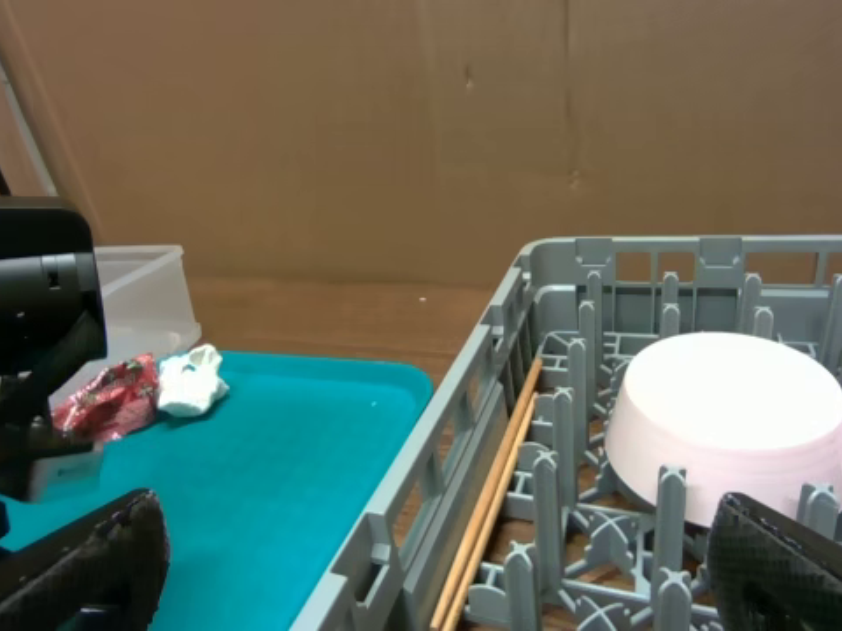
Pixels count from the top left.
<question>what's the side-to-side gap from the fingers to the wooden stick at pixel column 523, row 402</question>
<answer>About 0.059 m to the right, I think.</answer>
<question>side-to-side offset of the grey dish rack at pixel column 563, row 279 from fingertips</question>
<answer>My estimate is 0.105 m to the right.</answer>
<question>I need to line up with the chopstick at pixel column 481, row 523. How far sideways?</question>
<answer>Looks like 0.023 m to the right.</answer>
<question>In its own camera frame, must the tool tip rise or drop to point straight at the chopstick at pixel column 481, row 523?</question>
<answer>Move down in the image.</answer>
<question>remaining fingertip advance to the grey dish rack?</question>
<answer>0.376 m in the pointing direction.</answer>
<question>What is the forward (approach-axis) distance from the jaw tips to the wooden stick at pixel column 523, row 402?</question>
<answer>About 0.263 m.</answer>
